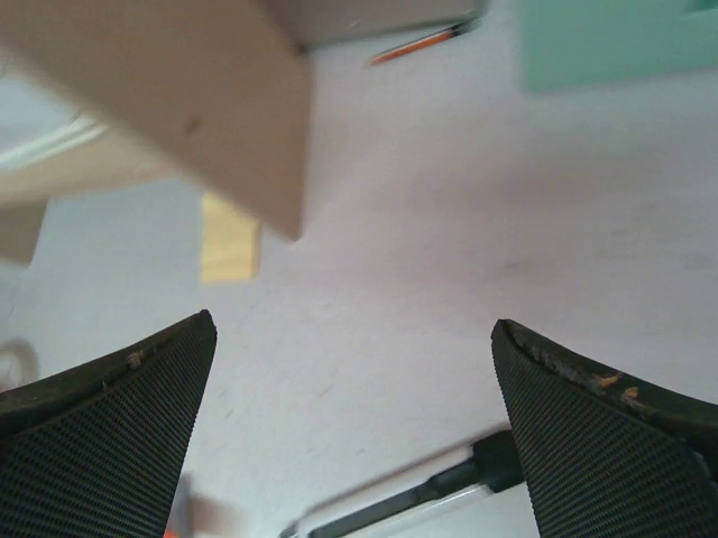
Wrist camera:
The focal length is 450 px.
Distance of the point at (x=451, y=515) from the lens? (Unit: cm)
24.8 centimeters.

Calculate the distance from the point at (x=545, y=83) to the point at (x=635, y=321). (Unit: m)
0.159 meters.

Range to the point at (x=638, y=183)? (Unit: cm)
25.6 centimeters.

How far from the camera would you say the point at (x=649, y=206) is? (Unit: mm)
251 millimeters.

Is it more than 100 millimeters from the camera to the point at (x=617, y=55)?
Yes.

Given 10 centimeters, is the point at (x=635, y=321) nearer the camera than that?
No.

